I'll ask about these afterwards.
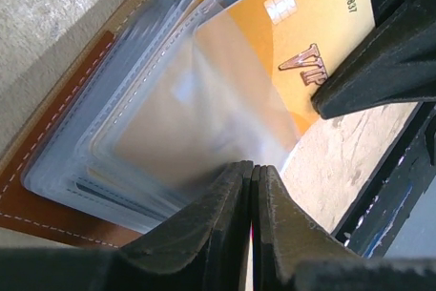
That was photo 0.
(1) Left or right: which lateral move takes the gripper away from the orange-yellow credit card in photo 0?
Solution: Left.
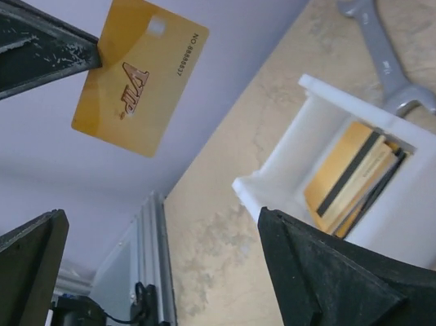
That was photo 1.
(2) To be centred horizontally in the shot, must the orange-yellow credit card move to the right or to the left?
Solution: Right.
